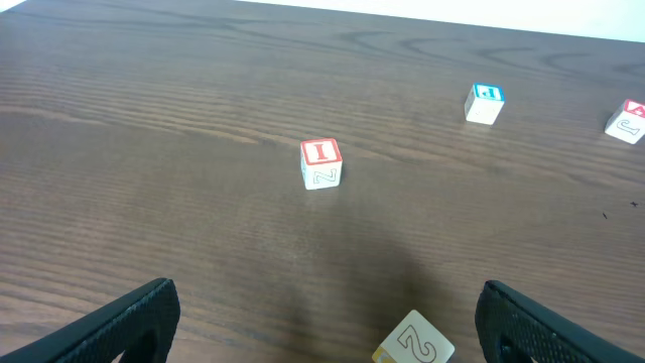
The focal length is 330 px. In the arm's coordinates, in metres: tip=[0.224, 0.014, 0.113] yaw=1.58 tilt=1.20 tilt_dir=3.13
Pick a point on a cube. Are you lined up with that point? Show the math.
Cube: at (629, 119)
Going straight down, the gripper lands: below the image
Error right in the image ≈ 0.324 m
Error up in the image ≈ 0.239 m
Image right, in the arm's axes = (cos(yaw), sin(yaw)) = (cos(1.58), sin(1.58)) = (-0.009, 1.000)
Image up, in the arm's axes = (-sin(yaw), cos(yaw)) = (-1.000, -0.009)
Move = error right × image right + error up × image up = 0.324 × (-0.009, 1.000) + 0.239 × (-1.000, -0.009) = (-0.242, 0.322) m
New position = tip + move = (0.224, 0.014) + (-0.242, 0.322) = (-0.018, 0.336) m
Distance to move = √((-0.242)² + 0.322²) = 0.403 m
Lined up (within 0.02 m)? 0.403 ≥ 0.02, so no
